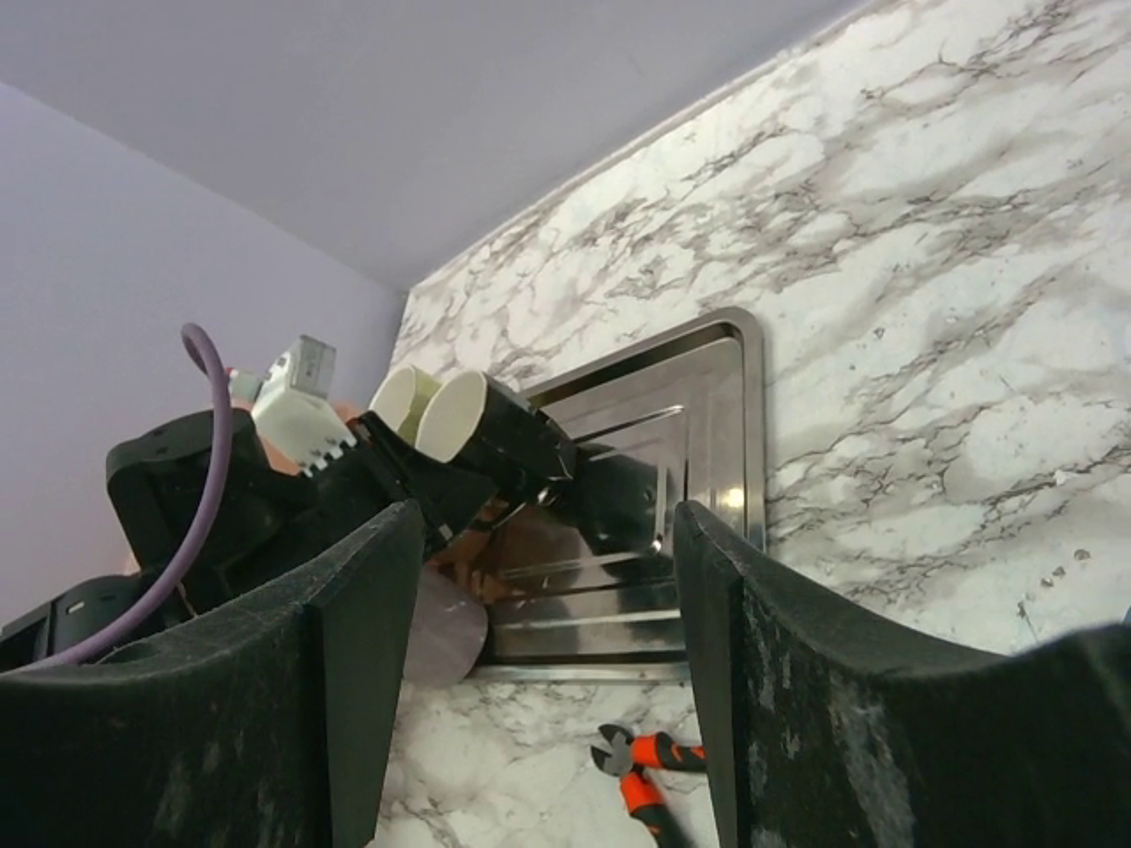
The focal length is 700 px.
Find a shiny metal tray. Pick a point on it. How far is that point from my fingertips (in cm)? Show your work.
Where the fingertips would meet: pixel (543, 520), depth ≈ 14.9 cm
Shiny metal tray: pixel (665, 414), depth ≈ 52.3 cm
Ahead = object depth - fingertip depth = 52.3 - 14.9 = 37.4 cm
Right of the fingertips ≈ 7.7 cm
Down from the fingertips ≈ -3.1 cm
Distance = sqrt(ahead^2 + right^2 + down^2) = sqrt(37.4^2 + 7.7^2 + (-3.1)^2) = 38.3 cm
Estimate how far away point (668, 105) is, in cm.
66.5
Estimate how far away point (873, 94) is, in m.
0.492
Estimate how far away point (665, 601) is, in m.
0.458
